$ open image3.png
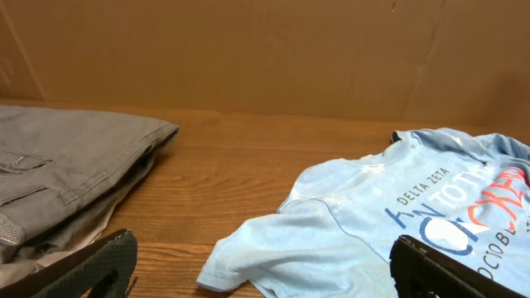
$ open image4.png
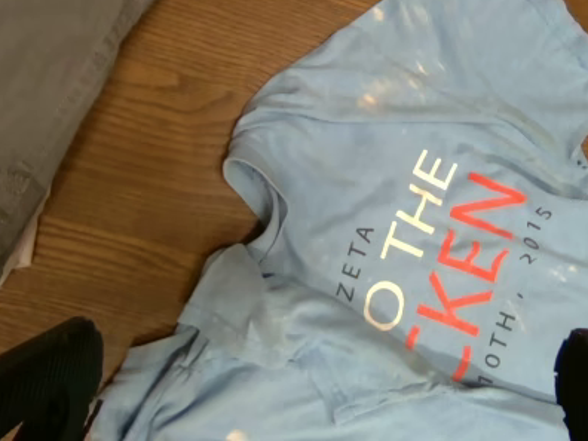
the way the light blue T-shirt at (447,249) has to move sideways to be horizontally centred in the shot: left.
